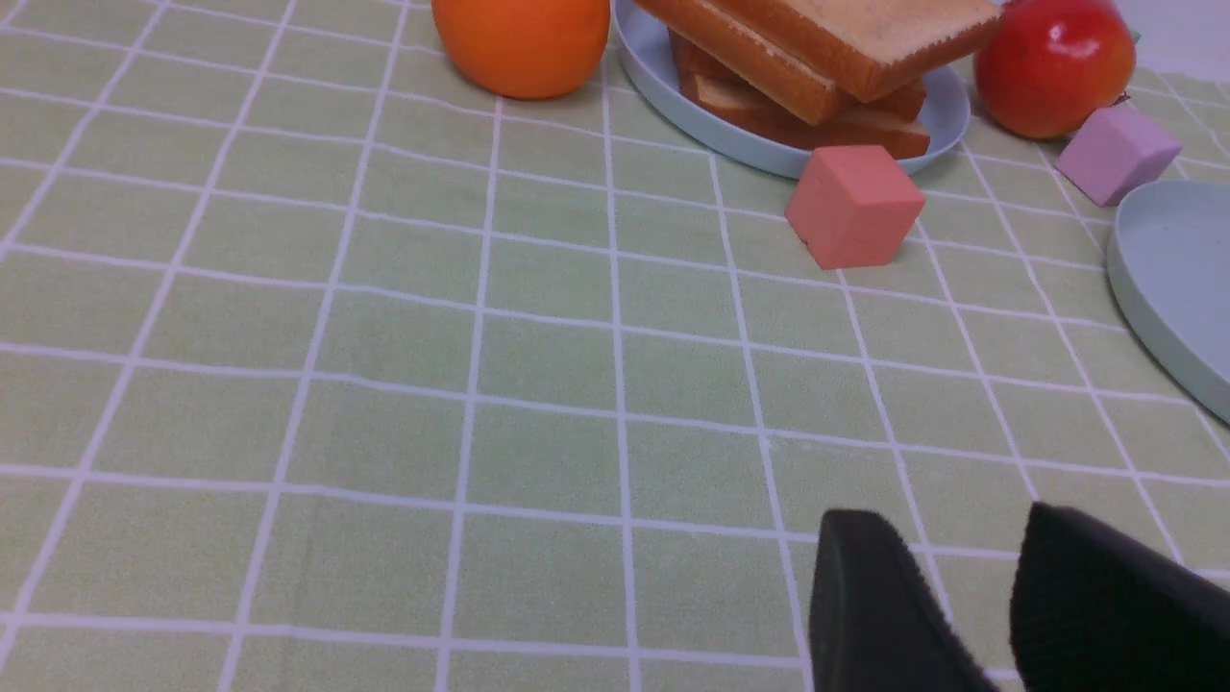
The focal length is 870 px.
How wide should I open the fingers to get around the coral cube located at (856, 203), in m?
0.047 m
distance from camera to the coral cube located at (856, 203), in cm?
32.6 cm
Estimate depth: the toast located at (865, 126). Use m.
0.401 m
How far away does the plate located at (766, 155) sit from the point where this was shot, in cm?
37.8 cm
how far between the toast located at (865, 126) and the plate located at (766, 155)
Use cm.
5.8 cm
